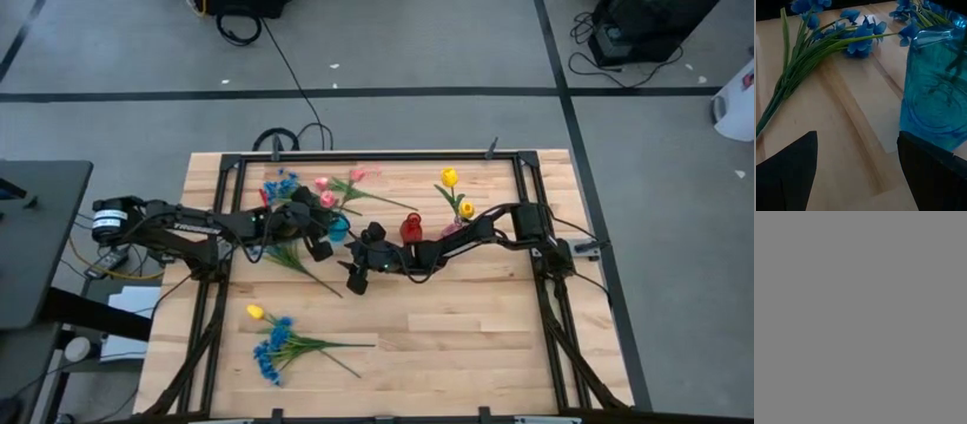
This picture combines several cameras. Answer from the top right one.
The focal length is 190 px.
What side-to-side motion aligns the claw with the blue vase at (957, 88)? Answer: right: 56 millimeters
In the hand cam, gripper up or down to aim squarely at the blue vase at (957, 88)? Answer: up
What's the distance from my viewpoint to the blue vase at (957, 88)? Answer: roughly 108 millimeters
